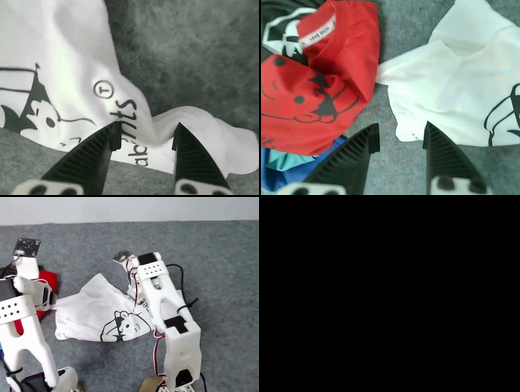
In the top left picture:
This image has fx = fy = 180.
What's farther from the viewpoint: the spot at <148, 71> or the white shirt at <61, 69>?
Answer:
The spot at <148, 71>, it's more distant.
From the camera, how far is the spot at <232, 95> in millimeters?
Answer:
Roughly 155mm.
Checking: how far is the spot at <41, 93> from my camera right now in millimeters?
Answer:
The spot at <41, 93> sits about 145mm away.
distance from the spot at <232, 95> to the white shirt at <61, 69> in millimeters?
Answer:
Estimated: 138mm.
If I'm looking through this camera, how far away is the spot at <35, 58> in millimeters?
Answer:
It's about 133mm away.
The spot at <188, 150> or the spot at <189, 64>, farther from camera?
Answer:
The spot at <189, 64> is further.
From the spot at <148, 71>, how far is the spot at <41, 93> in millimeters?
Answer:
The distance is about 87mm.
